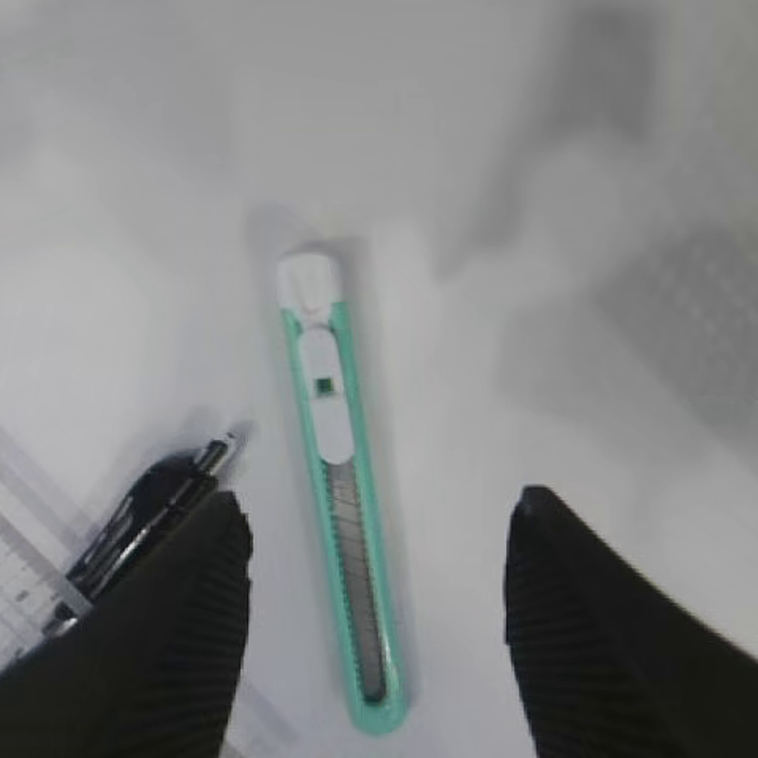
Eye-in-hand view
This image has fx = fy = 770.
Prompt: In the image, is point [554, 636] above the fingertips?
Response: no

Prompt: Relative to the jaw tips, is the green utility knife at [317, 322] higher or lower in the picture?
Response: higher

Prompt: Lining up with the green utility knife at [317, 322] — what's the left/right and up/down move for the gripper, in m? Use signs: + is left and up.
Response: [0.012, 0.005]

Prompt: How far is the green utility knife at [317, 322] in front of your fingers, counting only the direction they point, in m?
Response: 0.065

